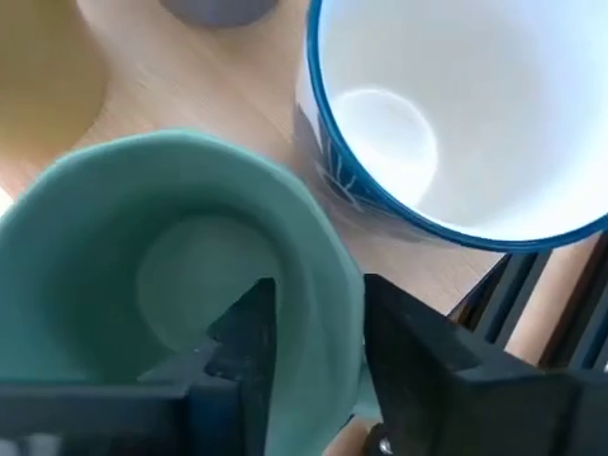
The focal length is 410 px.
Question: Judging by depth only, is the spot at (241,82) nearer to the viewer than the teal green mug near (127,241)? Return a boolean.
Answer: False

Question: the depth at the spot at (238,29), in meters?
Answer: It's about 0.199 meters away.

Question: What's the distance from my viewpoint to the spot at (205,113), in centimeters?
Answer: 19.4 centimeters.

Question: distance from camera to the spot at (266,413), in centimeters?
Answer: Approximately 7.8 centimeters.

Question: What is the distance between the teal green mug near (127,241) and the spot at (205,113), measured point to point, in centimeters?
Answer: Roughly 8.6 centimeters in a straight line.

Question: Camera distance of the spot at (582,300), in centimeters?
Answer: Roughly 24.1 centimeters.

